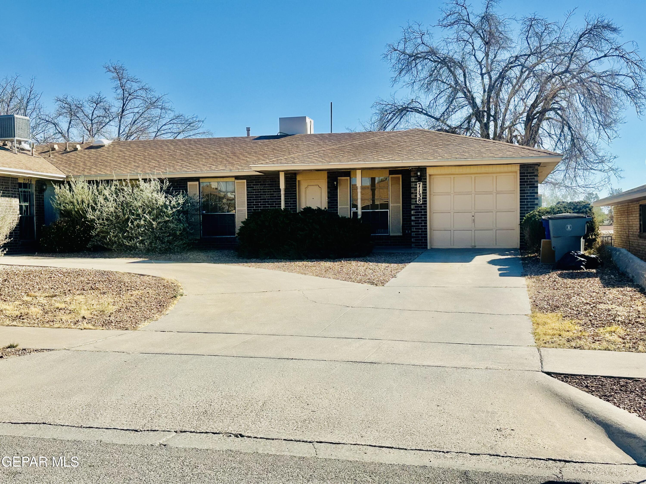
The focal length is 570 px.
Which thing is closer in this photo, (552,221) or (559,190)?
(552,221)

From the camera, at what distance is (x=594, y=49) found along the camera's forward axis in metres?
30.1

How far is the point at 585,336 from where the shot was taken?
22.6 ft

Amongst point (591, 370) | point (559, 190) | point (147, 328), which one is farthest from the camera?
point (559, 190)

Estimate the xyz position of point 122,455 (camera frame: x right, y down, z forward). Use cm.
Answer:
(-139, 147, 392)

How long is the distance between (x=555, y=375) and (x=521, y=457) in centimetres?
191

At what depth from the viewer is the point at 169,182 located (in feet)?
62.4

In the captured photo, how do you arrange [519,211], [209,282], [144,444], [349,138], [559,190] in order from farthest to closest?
[559,190]
[349,138]
[519,211]
[209,282]
[144,444]

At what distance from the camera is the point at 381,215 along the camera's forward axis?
18438 mm

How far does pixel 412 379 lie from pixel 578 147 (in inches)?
1124

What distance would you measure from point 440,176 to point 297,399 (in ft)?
42.1

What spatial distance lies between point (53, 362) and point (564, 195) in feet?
111

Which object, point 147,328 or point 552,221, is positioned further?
point 552,221

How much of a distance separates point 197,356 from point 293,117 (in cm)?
1821

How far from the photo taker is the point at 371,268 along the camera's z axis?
13125 mm

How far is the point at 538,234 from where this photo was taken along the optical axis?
554 inches

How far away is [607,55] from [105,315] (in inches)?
1190

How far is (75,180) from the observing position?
1909 centimetres

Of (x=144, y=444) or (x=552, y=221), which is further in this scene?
(x=552, y=221)

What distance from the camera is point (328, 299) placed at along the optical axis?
379 inches

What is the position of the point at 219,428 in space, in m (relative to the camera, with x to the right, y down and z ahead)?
(-0.79, 1.43, 4.34)

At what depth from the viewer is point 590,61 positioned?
3014 cm

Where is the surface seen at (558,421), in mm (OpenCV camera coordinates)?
(1825, 1392, 4410)
